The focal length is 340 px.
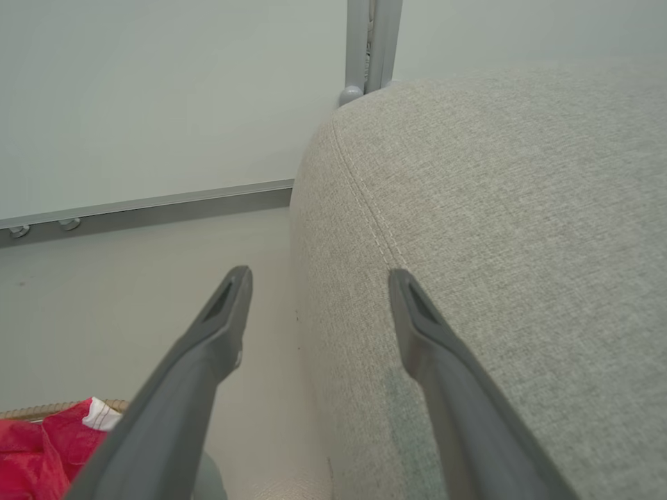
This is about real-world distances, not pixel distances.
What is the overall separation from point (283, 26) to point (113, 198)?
41.3 cm

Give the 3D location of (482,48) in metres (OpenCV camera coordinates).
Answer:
(0.240, -0.327, 0.558)

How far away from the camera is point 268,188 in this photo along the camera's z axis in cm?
65.1

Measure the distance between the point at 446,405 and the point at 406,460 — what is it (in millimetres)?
88

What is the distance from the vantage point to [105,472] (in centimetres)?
5.0

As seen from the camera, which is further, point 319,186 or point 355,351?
point 319,186

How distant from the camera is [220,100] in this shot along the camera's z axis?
512 millimetres

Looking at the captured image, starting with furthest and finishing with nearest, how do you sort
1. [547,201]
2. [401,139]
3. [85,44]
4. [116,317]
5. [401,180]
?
[116,317] > [85,44] > [401,139] > [401,180] > [547,201]

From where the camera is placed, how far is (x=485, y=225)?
0.551 feet

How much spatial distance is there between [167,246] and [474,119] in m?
0.573

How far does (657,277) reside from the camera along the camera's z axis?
0.446 ft

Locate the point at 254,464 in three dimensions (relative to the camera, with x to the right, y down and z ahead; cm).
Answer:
(-9.3, 25.4, 39.1)

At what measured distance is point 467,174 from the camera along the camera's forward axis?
7.54 inches

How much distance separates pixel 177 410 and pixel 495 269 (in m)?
0.136

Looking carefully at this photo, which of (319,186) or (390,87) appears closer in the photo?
(319,186)

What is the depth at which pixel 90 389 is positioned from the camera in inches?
17.29

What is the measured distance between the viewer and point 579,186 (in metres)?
0.172

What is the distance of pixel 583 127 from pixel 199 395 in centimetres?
24.5

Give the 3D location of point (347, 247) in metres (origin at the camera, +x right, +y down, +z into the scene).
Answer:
(0.008, -0.001, 0.206)

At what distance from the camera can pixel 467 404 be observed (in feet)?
0.217

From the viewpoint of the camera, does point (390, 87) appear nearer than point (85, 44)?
Yes

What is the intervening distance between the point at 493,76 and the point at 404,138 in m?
0.112

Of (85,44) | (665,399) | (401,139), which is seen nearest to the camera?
(665,399)
